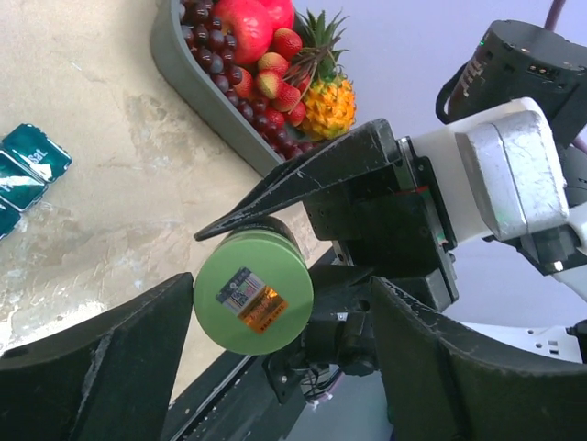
what's the side-to-side gap from the fingers to the grey fruit tray located at (176, 63)
Round it.
Answer: 11 cm to the left.
What forward distance along the gripper's axis separates the fingertips from the grey fruit tray located at (176, 63)? Round it.
Answer: 28 cm.
fingertips to the green lid located at (253, 294) under 3 cm? (yes/no)
Answer: Yes.
